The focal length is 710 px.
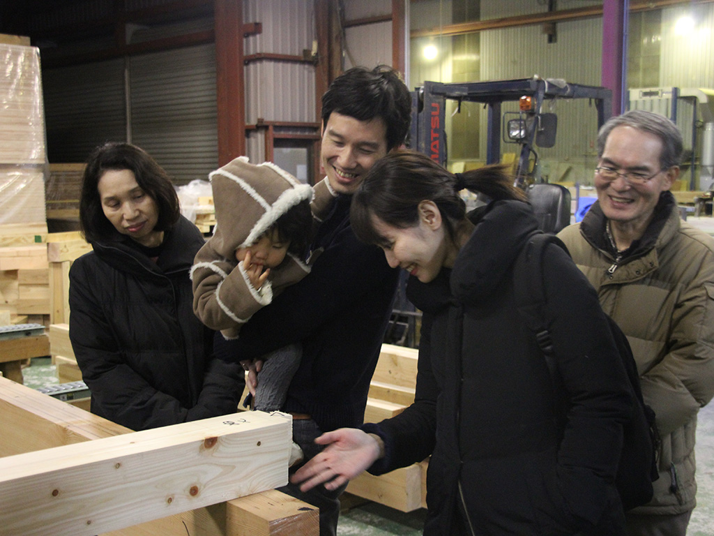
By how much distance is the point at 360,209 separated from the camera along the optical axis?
1.49 meters

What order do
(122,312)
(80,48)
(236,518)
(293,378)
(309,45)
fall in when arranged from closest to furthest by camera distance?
(236,518) → (293,378) → (122,312) → (309,45) → (80,48)

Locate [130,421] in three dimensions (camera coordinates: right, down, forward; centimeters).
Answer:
(-65, 44, 204)

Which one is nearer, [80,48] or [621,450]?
[621,450]

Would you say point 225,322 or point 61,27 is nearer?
point 225,322

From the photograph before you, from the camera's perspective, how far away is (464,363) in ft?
4.79

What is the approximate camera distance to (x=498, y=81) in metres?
6.02

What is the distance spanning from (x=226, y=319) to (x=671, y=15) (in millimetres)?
11438

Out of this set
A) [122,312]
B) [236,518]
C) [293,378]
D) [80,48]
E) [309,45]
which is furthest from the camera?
[80,48]

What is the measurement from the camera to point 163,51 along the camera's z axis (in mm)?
12305

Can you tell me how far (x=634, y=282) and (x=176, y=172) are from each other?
11311 mm

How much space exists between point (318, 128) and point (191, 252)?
974 cm

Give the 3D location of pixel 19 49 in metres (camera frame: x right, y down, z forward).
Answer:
(-3.37, -2.18, 7.14)

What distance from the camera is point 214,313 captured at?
65.1 inches

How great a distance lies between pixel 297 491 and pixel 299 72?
34.3ft

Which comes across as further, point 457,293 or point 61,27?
point 61,27

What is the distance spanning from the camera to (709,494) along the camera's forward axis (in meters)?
3.74

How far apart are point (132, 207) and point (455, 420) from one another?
4.01ft

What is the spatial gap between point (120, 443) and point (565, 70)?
12.2 metres

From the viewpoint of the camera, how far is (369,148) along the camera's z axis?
67.1 inches

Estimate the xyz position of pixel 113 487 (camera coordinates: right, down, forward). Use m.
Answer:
(-0.43, 0.39, 1.28)

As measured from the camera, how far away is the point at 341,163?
1.70 meters

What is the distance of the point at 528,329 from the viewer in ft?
4.51
